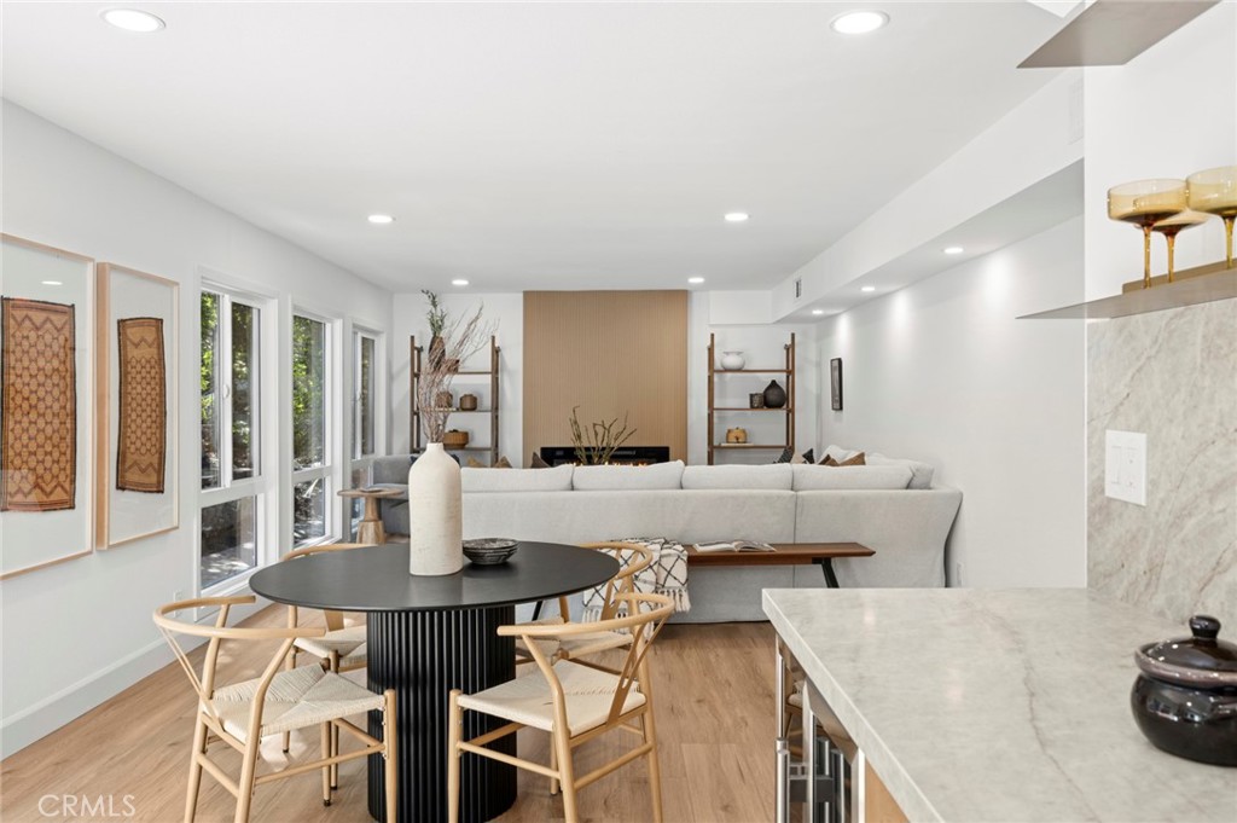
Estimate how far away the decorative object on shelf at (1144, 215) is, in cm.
136.0
